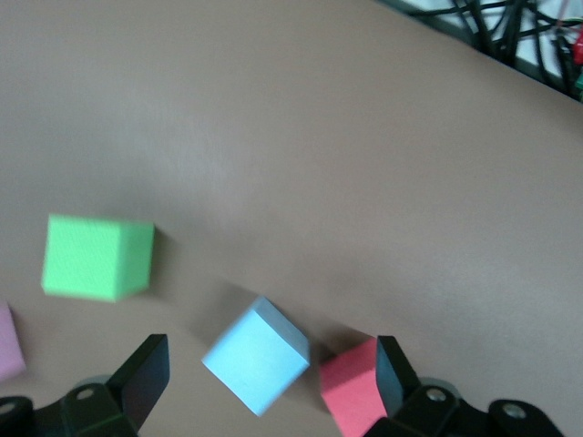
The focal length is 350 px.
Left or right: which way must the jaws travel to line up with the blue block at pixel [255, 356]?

left

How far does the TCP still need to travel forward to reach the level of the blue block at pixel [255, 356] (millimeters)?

109 mm

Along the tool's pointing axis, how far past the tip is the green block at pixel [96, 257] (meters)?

0.119 m

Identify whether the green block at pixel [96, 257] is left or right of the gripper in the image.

left

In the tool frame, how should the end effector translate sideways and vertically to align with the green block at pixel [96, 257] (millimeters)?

left: 149 mm, up: 24 mm

